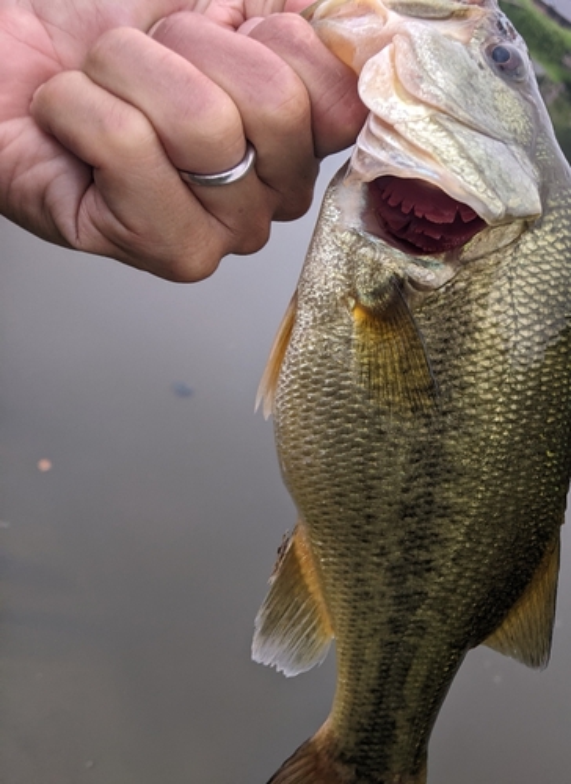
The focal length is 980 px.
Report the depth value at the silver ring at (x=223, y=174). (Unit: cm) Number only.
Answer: 28.1
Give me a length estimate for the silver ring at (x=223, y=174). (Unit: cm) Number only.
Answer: 2.0
